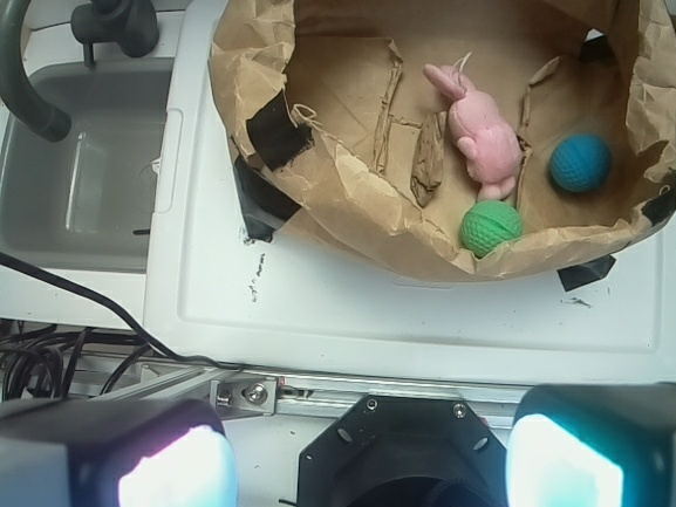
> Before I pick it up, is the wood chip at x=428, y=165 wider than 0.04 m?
No.
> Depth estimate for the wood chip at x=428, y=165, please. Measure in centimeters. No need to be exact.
27 cm.
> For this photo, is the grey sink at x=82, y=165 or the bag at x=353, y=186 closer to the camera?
The bag.
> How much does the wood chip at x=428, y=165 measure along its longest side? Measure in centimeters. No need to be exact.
7 cm.
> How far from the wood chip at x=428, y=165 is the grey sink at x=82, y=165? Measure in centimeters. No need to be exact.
33 cm.
